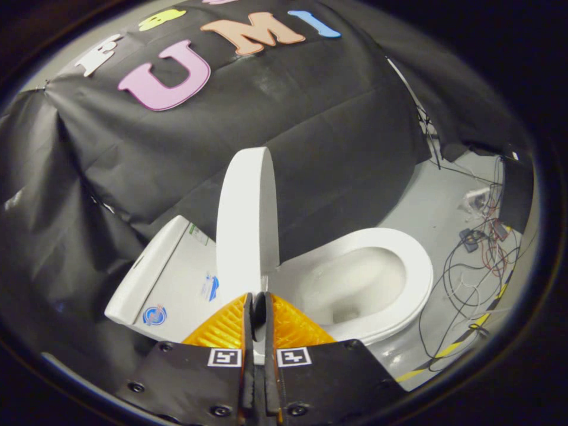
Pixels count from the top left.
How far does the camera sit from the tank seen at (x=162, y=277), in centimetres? 29.7 centimetres
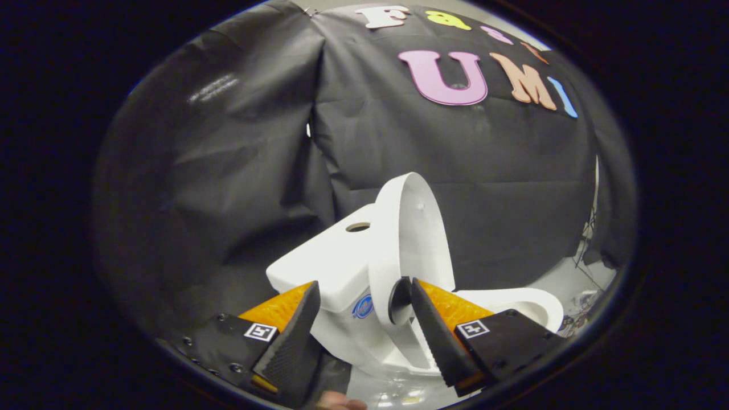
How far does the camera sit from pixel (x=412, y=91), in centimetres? 50.1 centimetres
